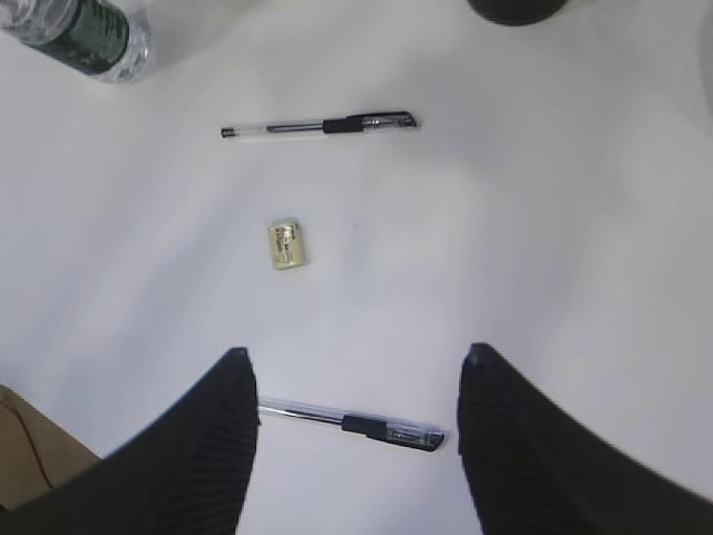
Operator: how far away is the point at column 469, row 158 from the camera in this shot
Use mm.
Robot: Somewhere near 378 millimeters.
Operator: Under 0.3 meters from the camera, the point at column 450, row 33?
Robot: no
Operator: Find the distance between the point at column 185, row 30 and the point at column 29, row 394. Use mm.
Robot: approx 327 millimeters
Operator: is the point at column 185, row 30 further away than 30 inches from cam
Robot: no
